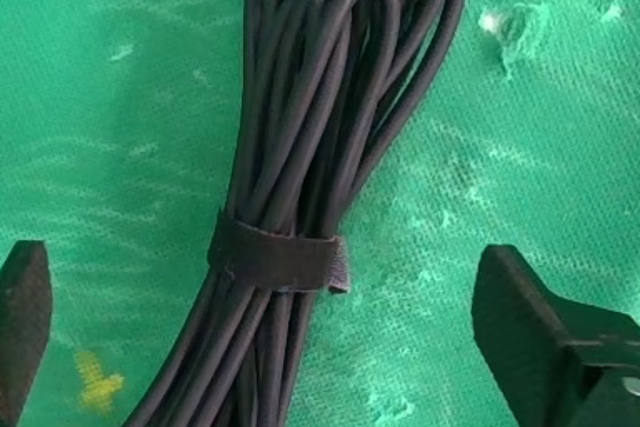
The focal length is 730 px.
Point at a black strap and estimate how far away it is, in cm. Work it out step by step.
Pixel: (282, 264)
Edges: (274, 290), (285, 238)
Size in pixels = √((285 − 274)² + (290 − 238)²) = 53 px
Actual size ≈ 1.1 cm
Distance from the camera = focal length × actual size ÷ size in pixels = 730 × 1.1 ÷ 53 = 15.2 cm
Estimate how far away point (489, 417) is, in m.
0.19
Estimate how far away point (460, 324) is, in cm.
18.2
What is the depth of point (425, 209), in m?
0.18
